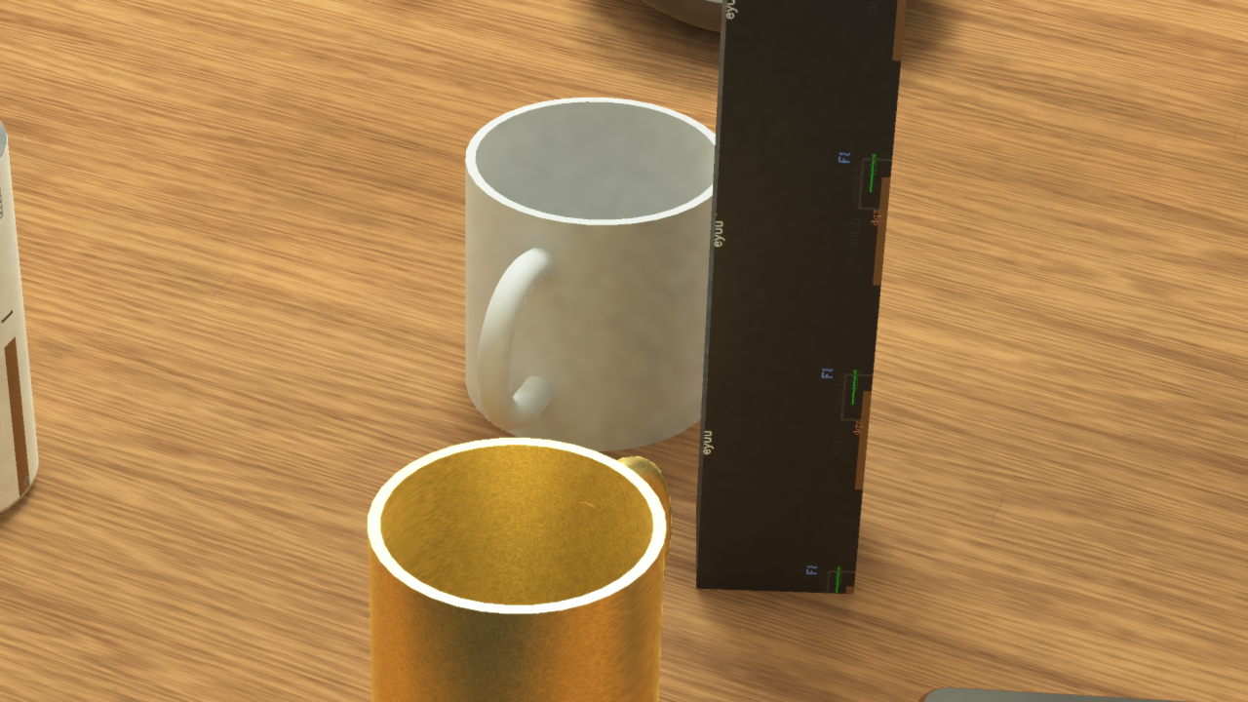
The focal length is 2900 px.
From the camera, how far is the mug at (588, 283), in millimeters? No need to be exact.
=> Roughly 884mm.
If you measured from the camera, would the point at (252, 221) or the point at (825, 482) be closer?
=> The point at (825, 482).
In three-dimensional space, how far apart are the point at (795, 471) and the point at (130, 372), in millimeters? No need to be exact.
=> Roughly 241mm.
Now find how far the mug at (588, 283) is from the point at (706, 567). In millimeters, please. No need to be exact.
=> Roughly 96mm.
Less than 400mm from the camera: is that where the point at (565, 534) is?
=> No.
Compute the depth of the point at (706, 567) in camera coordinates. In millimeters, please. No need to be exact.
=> Roughly 853mm.
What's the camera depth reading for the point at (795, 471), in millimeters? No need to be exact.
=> Roughly 834mm.
